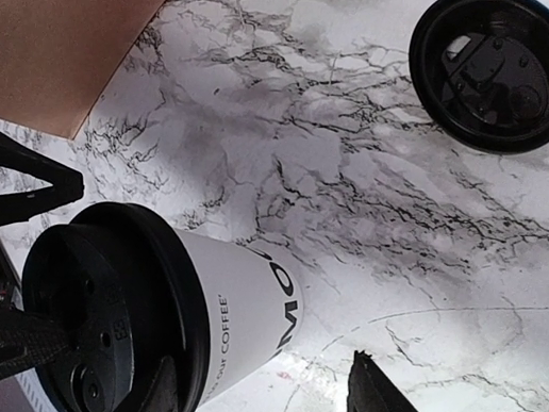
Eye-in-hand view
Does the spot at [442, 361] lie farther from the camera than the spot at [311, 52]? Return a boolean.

False

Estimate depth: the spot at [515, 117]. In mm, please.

152 millimetres.

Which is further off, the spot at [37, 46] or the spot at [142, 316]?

The spot at [37, 46].

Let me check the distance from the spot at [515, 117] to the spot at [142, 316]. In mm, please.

182 millimetres.

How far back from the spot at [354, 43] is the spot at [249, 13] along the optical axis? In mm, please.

42 millimetres.

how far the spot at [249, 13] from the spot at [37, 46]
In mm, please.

180 millimetres.

